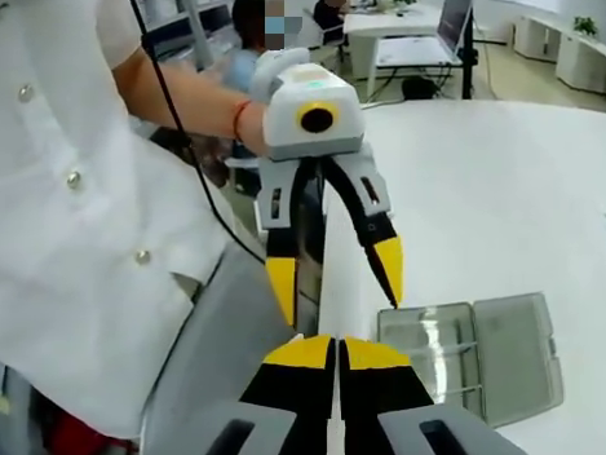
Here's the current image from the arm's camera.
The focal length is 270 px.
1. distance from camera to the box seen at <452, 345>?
28.4cm.
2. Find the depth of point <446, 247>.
37.8cm.
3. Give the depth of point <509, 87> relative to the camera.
202.1cm.
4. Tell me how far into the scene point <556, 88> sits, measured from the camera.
188.1cm.
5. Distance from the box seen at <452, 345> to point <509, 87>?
312.2cm.
